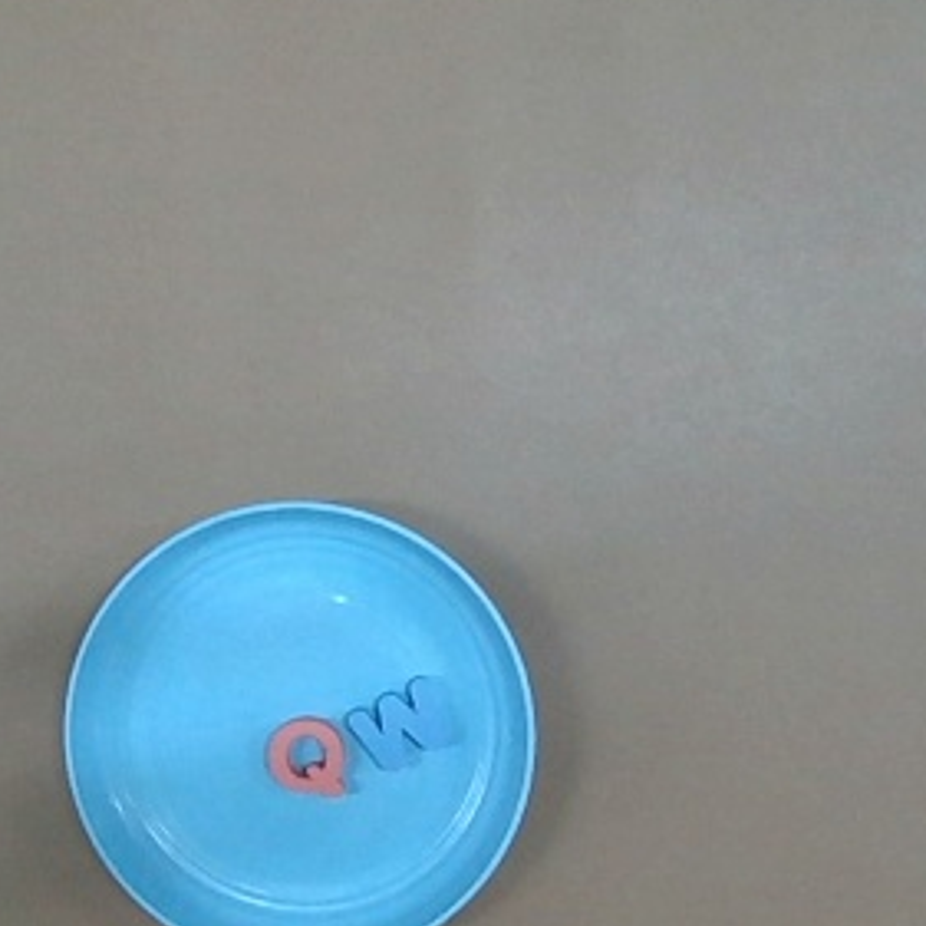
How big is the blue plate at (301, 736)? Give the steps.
Real size: about 19.8 cm
Edge pixels: (133, 568), (466, 901)
Apparent size = sqrt((466 - 133)^2 + (901 - 568)^2) = 471 px
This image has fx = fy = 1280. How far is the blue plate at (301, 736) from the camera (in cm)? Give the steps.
Depth = focal length * real size / apparent size = 1280 * 19.8 / 471 = 53.8 cm
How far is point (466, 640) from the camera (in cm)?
54.3
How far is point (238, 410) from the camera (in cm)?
55.0
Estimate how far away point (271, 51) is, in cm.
54.1
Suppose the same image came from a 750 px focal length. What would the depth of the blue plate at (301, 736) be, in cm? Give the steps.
Depth = focal length * real size / apparent size = 750 * 19.8 / 471 = 31.5 cm
